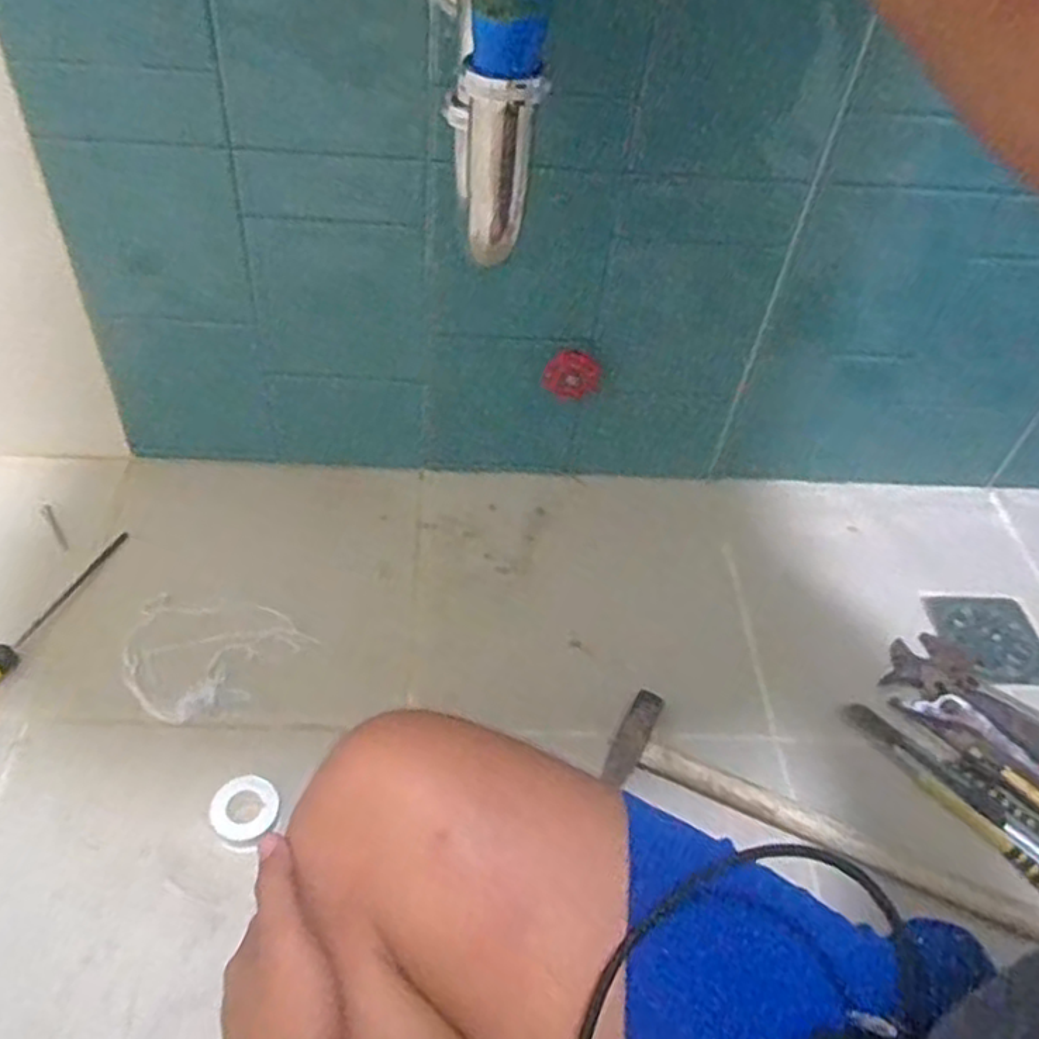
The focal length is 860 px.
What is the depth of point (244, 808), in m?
0.62
